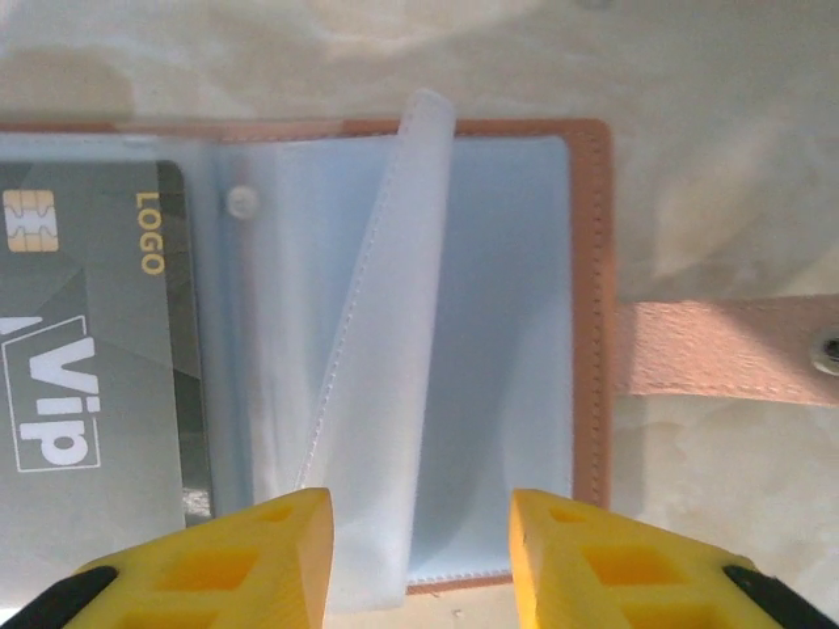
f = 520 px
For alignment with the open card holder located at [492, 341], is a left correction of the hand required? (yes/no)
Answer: no
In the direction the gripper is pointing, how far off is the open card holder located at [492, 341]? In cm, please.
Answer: 3
